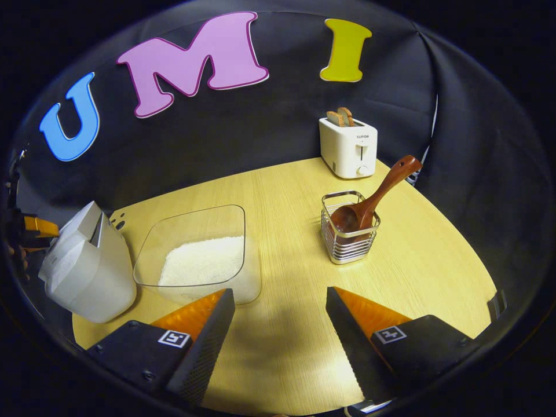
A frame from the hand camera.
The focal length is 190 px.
### At which pixel can you see a wooden spoon, and how far away, in centimeters?
(x=387, y=184), 22 cm

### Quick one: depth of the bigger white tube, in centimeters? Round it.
Not in this picture.

### Let me know the depth of the wooden table at (x=422, y=255). In centimeters, please. Round it.
28 cm.

### Point to a white toaster, then give the depth in centimeters.
(x=348, y=144), 43 cm

